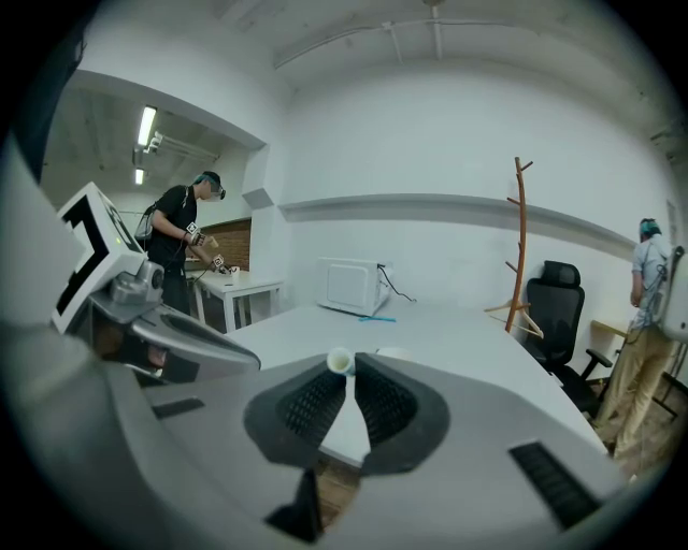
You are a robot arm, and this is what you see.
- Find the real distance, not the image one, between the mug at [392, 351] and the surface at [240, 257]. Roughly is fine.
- 8 feet.
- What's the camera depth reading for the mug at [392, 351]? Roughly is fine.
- 1 foot.
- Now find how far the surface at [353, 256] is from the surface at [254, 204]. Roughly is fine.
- 4 feet.
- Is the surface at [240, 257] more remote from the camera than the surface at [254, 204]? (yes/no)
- Yes.
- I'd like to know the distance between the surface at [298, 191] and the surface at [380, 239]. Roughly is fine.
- 3 feet.
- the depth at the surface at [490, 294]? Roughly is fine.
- 3 feet.
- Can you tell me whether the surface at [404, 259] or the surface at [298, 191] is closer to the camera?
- The surface at [404, 259].
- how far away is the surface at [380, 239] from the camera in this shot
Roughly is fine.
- 4 feet.
